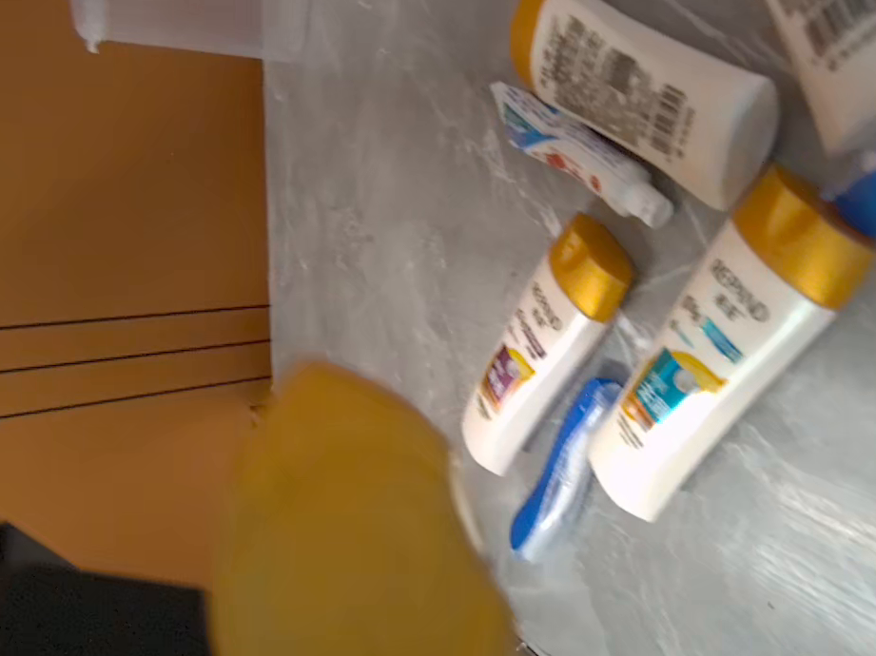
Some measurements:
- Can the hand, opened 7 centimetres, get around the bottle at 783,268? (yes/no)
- yes
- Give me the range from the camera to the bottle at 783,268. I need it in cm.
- Estimated at 18.1 centimetres.
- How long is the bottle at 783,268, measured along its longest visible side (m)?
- About 0.118 metres, I think.
